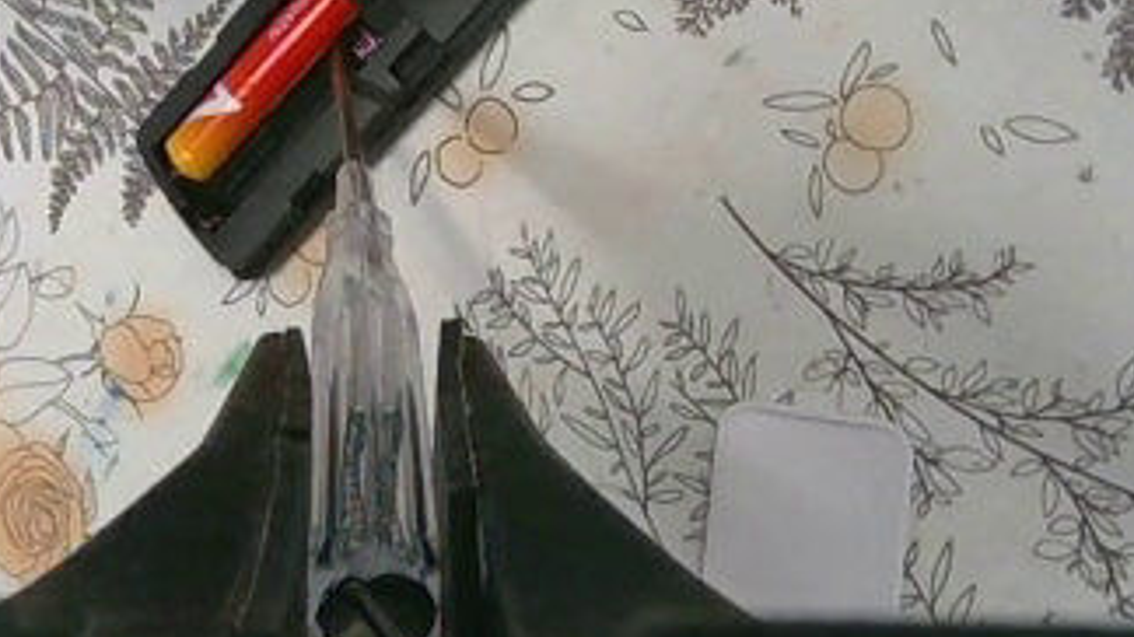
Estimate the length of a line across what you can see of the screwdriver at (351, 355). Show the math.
Actual span ≈ 1.1 cm
Opposite edges: (313, 355), (418, 355)
Span in pixels = 418 − 313 = 105 px
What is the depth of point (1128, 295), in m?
0.182
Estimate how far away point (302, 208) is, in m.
0.234
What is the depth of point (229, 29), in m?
0.238
